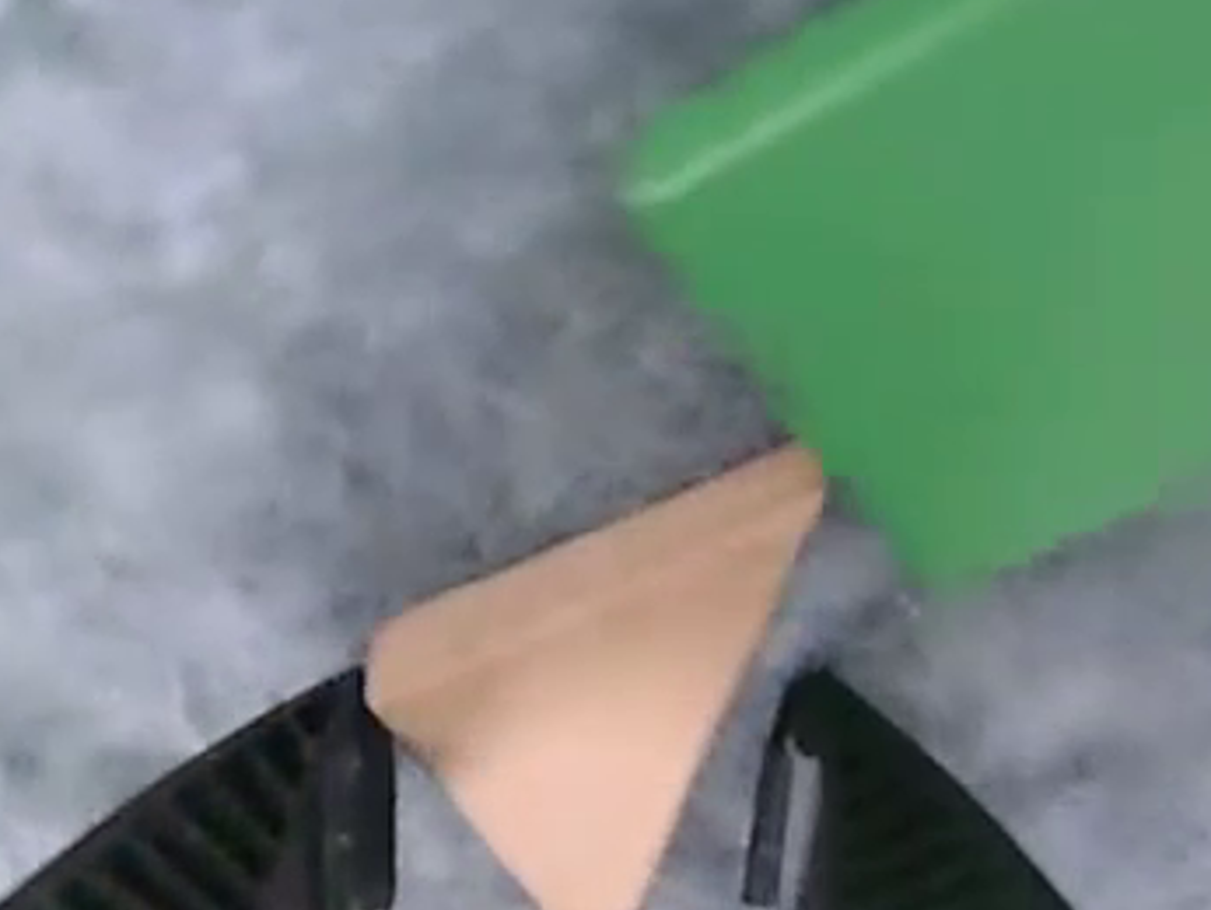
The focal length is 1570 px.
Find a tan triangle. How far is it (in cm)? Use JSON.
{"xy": [593, 670], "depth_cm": 10.6}
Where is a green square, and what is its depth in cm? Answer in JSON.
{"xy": [1065, 201], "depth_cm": 8.5}
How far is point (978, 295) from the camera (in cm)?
8.9
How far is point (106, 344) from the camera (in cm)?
10.3
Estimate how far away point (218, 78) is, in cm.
9.2
